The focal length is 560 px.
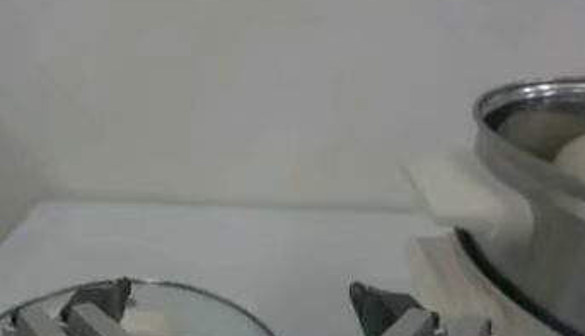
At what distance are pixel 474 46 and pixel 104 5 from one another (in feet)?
1.376

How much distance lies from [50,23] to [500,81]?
52.1cm

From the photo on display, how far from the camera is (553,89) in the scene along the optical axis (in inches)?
16.06

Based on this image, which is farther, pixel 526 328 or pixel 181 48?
pixel 181 48

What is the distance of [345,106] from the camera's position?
0.667 metres

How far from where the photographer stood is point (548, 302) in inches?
10.81

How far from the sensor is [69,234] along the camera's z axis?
2.008 ft

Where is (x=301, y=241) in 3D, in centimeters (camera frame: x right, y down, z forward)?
(0.7, 8.0, 62.2)

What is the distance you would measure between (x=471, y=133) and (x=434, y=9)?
0.150 metres

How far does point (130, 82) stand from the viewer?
0.654 meters

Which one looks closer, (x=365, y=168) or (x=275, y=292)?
(x=275, y=292)

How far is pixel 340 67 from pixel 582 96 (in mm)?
286

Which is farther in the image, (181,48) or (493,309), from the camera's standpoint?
(181,48)

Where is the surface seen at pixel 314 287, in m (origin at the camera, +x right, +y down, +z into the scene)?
(0.019, 0.113, 0.543)

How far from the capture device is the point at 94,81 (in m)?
0.652

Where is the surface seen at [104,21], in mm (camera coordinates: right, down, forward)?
(-219, -171, 628)

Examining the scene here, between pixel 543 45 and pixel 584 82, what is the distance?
0.248m

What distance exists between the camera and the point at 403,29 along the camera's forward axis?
0.637 meters

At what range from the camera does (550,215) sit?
0.866ft

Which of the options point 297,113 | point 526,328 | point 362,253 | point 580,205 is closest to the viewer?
point 580,205

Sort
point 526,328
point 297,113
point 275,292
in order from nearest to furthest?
point 526,328 → point 275,292 → point 297,113

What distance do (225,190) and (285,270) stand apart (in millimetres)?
170

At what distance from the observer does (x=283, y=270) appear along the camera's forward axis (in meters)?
0.568
